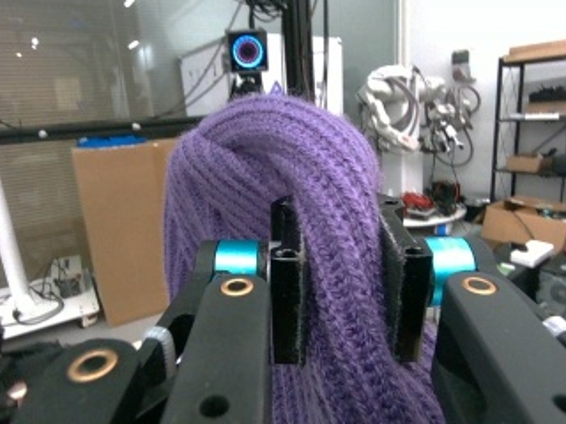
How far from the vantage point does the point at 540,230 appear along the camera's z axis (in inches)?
87.29

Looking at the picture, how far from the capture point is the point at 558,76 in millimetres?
2651

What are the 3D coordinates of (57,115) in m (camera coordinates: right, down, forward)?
(-1.155, -0.494, 1.991)

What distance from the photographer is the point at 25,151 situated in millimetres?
2237

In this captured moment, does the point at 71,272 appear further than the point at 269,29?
Yes

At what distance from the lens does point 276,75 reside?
1483mm

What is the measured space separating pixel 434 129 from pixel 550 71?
0.88 metres

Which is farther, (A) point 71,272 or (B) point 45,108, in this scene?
(A) point 71,272

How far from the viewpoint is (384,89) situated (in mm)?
2767

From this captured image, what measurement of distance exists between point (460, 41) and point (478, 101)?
532mm

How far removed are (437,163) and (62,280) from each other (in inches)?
121.09

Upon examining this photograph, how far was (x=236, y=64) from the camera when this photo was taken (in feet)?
3.98

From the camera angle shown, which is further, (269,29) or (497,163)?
(497,163)

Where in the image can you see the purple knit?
[308, 212]

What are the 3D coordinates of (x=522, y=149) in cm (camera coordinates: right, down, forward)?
(189.4, -49.6, 296.5)

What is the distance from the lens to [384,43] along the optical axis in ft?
10.91

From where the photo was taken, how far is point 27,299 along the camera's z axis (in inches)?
78.64

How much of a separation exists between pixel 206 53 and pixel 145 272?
1.22 metres
